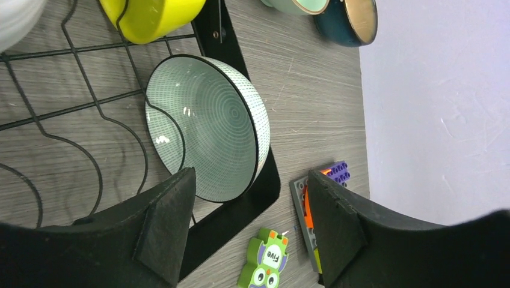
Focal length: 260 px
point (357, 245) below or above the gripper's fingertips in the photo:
below
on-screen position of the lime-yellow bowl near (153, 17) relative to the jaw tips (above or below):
above
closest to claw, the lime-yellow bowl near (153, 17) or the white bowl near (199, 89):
the white bowl
